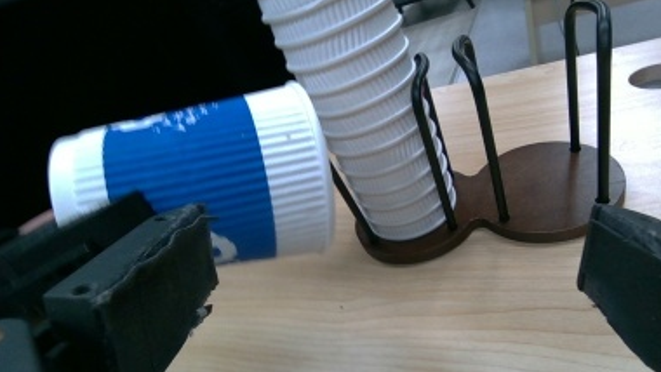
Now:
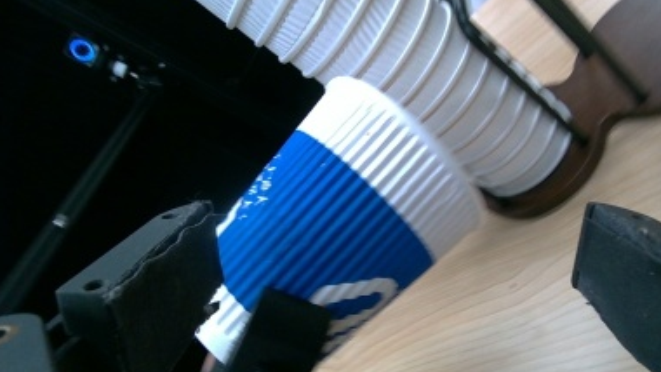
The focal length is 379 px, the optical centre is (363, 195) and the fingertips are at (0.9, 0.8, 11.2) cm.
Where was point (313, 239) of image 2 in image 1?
[199, 181]
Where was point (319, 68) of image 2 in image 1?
[288, 45]
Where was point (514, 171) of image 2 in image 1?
[392, 219]
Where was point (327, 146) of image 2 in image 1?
[255, 125]
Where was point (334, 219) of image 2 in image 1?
[224, 177]
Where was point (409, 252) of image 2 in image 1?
[261, 236]
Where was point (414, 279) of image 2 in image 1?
[257, 258]
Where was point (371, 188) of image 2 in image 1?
[264, 174]
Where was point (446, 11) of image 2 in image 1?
[412, 66]
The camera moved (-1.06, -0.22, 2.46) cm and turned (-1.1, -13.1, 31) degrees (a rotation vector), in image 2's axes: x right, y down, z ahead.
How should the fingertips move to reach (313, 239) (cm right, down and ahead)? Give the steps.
Match in image 1: (199, 181)
Lens distortion: too large to triangulate
Depth: about 11.3 cm
Right of the camera = (x - centre x) * depth / focal length = (313 - 363) * 11.3 / 379 = -1.5 cm
Down from the camera = (y - centre y) * depth / focal length = (239 - 195) * 11.3 / 379 = 1.3 cm
Offset = (right, down, depth) - fingertips = (-1.5, 1.3, 11.3) - (0.9, 0.8, 11.2) = (-2.4, 0.5, 0.1) cm
Would closing now pinch that exact spot? maybe
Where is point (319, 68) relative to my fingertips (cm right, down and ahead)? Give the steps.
Match in image 1: (288, 45)
Lens distortion: small
Corrected for the turn = (288, 45) rotated by (1.1, 13.1, -31) degrees = (306, 79)
Disparity in x = 306 - 319 = -13 px
Pixels from centre = 306 - 363 = -57 px
Depth = (focal length * move right - pixels from centre * move ahead) / disparity = (379 * (-1.06) - (-57) * 2.46) / (-13) = (-401.74 - (-140.22)) / (-13) = -261.52 / (-13) = 20.1 cm
Right of the camera = (x - centre x) * depth / focal length = (319 - 363) * 20.1 / 379 = -2.3 cm
Down from the camera = (y - centre y) * depth / focal length = (68 - 195) * 20.1 / 379 = -6.7 cm
Offset = (right, down, depth) - fingertips = (-2.3, -6.7, 20.1) - (0.9, 0.8, 11.2) = (-3.2, -7.5, 8.9) cm
Would closing now pinch that exact spot? no
